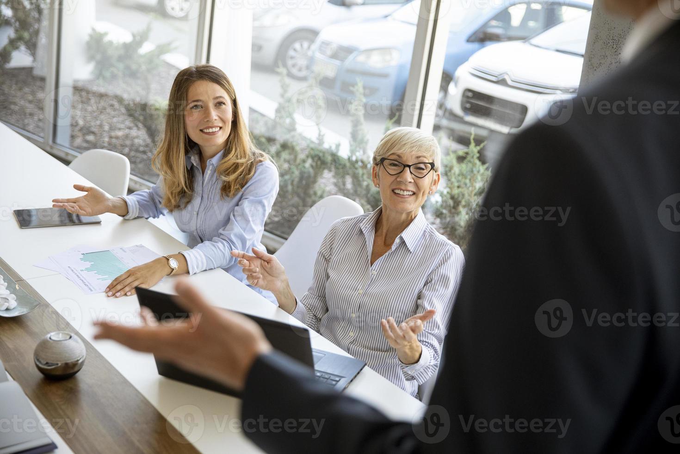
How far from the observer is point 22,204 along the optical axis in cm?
273

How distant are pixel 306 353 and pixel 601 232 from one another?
104cm

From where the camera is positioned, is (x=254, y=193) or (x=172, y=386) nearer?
(x=172, y=386)

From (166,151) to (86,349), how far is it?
1425 mm

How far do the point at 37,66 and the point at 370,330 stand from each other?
551cm

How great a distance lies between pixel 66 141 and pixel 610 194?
6.36 meters

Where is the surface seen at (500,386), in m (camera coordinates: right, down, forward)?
(0.13, 0.13, 0.46)

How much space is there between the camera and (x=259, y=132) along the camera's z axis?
4465 millimetres

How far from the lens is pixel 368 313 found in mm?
2096

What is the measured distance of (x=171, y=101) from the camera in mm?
2746

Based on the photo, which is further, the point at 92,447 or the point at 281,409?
the point at 92,447

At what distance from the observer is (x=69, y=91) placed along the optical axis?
5.86 metres

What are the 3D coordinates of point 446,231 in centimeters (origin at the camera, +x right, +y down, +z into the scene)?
(64, 3, 354)

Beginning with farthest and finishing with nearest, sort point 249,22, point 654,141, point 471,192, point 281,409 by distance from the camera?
1. point 249,22
2. point 471,192
3. point 281,409
4. point 654,141

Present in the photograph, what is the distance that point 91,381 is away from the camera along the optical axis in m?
1.47

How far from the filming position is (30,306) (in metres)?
1.77

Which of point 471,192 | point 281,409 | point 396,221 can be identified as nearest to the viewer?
point 281,409

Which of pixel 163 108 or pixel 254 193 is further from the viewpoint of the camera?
pixel 163 108

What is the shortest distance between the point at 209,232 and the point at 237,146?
1.39ft

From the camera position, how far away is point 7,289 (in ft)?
6.12

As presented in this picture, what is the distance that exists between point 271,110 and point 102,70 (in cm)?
225

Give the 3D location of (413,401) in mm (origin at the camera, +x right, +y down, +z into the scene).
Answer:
(195, 464, 1559)

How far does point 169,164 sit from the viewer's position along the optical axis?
283 centimetres
